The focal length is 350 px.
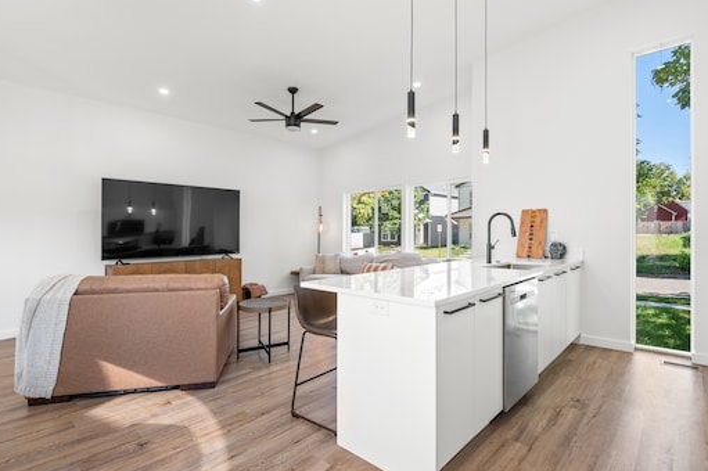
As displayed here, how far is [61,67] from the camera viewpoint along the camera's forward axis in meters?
4.12

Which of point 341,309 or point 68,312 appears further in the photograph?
point 68,312

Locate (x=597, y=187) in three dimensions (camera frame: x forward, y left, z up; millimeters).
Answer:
(3589, -2555, 499)

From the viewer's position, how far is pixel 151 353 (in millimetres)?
2718

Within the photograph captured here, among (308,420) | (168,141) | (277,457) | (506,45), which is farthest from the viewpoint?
(168,141)

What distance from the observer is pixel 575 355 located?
3388 millimetres

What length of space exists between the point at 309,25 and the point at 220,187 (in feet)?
11.6

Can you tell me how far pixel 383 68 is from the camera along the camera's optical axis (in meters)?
4.53

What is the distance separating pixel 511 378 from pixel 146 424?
2.35 metres

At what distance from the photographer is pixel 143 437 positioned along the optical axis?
216cm

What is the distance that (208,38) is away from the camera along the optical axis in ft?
12.1

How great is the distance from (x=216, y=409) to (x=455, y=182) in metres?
4.66

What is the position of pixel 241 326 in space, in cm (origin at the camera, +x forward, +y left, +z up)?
(472, 147, -120)

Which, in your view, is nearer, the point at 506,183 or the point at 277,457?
the point at 277,457

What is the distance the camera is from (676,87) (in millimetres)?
3326

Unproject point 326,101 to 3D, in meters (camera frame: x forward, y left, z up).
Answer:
(5.35, 0.40, 2.02)

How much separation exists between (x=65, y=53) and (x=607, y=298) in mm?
6217

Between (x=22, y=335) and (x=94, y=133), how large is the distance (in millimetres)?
3489

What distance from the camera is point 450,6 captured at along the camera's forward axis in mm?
3416

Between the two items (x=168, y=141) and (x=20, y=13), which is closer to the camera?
(x=20, y=13)

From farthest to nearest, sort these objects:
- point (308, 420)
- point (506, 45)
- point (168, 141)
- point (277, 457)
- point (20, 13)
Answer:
point (168, 141), point (506, 45), point (20, 13), point (308, 420), point (277, 457)

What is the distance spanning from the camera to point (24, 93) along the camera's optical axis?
4.51 metres

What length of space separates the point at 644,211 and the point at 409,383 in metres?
3.39
